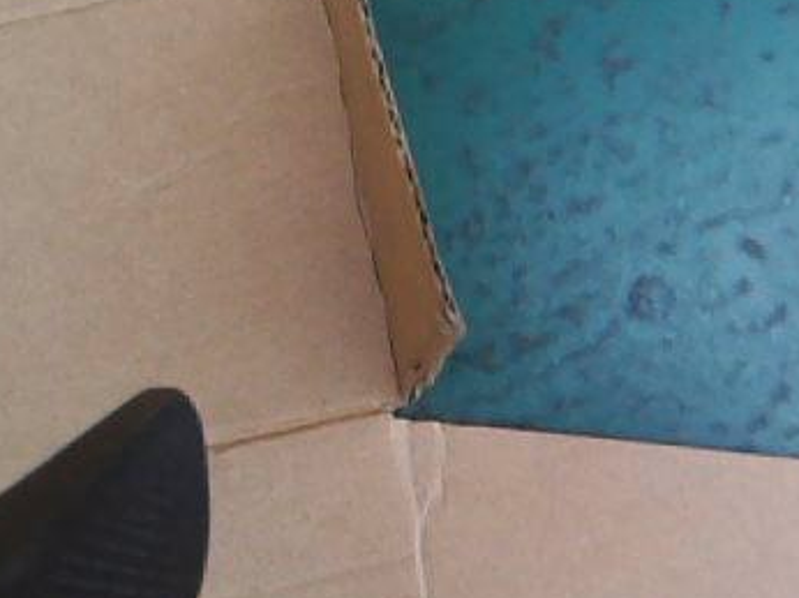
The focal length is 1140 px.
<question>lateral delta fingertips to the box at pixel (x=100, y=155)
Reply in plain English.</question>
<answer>Roughly 3.7 in left.</answer>
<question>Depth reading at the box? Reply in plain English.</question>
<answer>That's 9.6 in.</answer>
